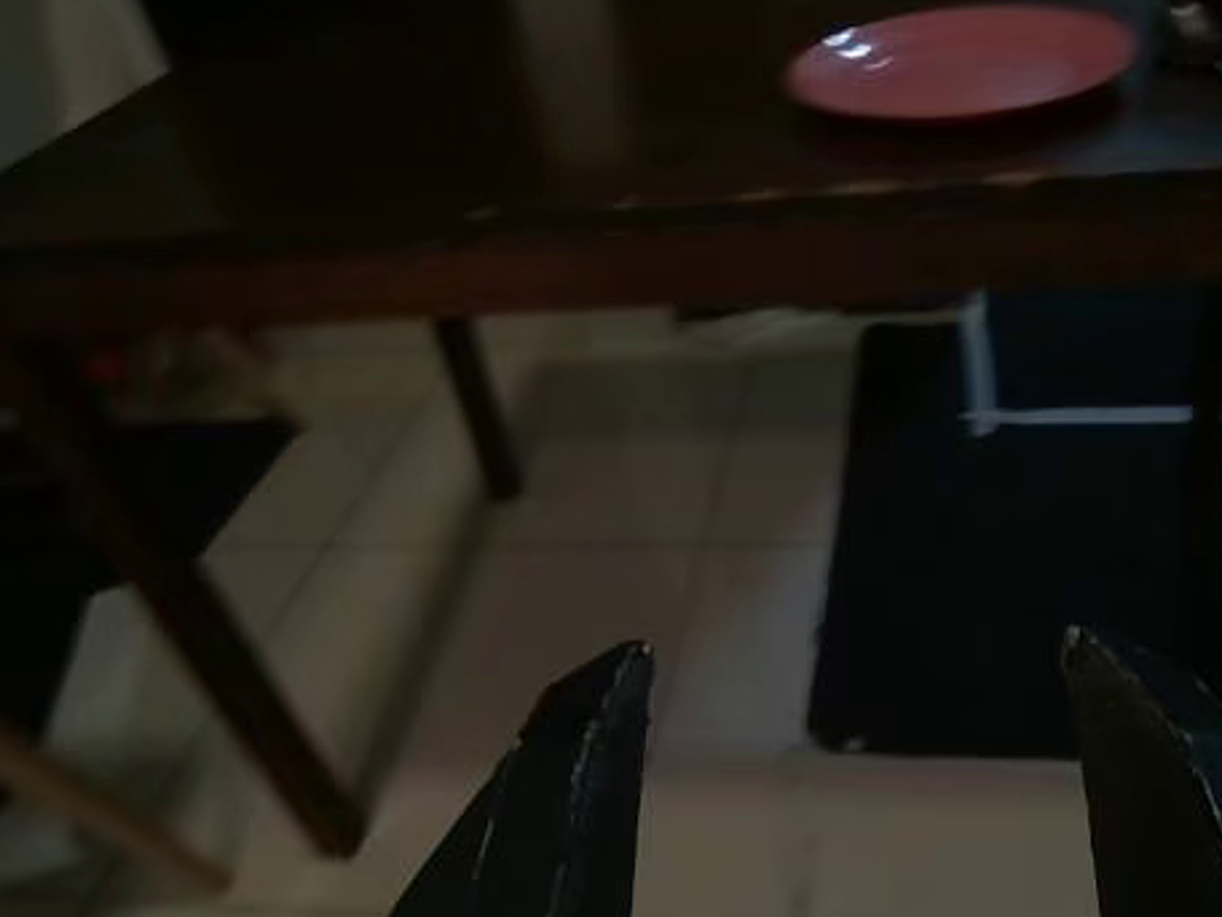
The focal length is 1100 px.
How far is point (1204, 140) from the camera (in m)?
0.53
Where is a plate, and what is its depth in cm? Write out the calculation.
Pixel: (874, 81)
Opposite edges: (785, 81), (1135, 46)
Apparent size = √((1135 - 785)² + (81 - 46)²) = 352 px
Real size ≈ 19.5 cm
Depth = focal length × real size / apparent size = 1100 × 19.5 / 352 = 60.9 cm
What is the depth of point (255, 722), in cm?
89.4
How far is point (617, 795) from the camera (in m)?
0.09
